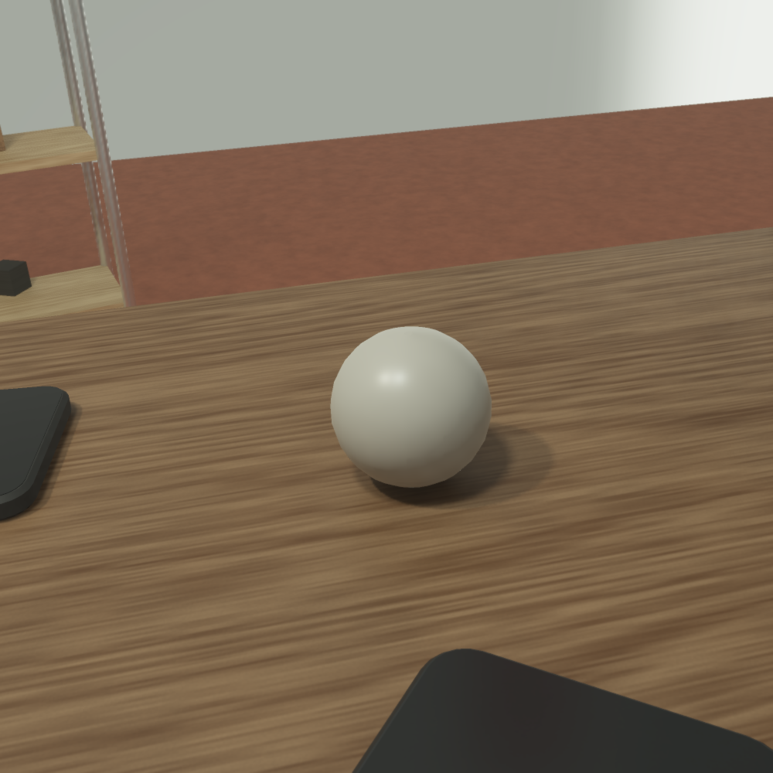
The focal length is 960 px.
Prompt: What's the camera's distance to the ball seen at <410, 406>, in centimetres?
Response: 25.9 centimetres

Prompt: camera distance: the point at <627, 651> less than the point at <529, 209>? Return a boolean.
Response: True

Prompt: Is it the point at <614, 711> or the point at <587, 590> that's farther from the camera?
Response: The point at <587, 590>

